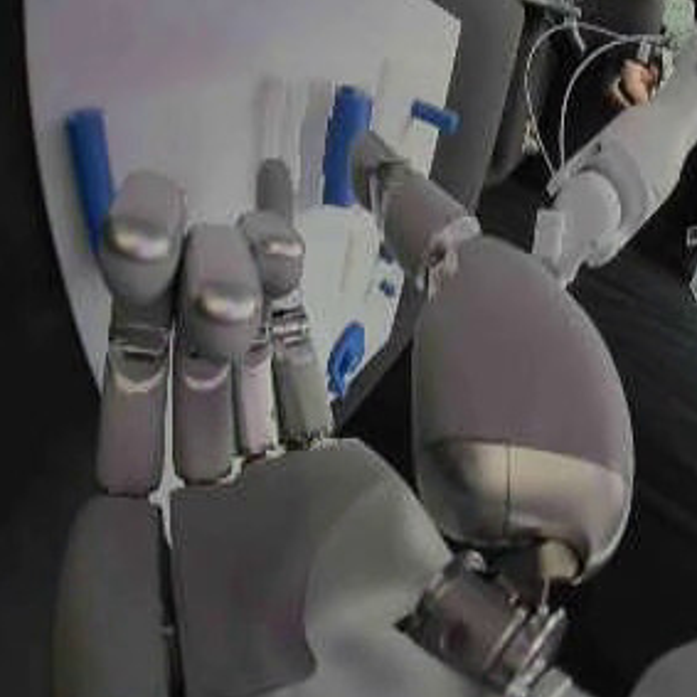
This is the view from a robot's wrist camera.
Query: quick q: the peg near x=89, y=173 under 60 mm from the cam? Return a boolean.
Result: false
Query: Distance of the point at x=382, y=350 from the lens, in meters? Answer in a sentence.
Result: The range from the camera to the point at x=382, y=350 is 0.563 m.
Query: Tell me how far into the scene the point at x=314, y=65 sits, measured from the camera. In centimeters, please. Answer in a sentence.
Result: The distance from the camera to the point at x=314, y=65 is 16.3 cm.
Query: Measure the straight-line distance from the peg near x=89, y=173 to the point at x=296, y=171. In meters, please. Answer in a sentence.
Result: The distance separating the peg near x=89, y=173 and the point at x=296, y=171 is roughly 0.133 m.
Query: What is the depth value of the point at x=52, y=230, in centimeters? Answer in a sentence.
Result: The distance between the lens and the point at x=52, y=230 is 9.5 cm.
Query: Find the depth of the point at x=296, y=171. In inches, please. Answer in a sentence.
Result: From where the picture was taken, the point at x=296, y=171 is about 7.7 in away.
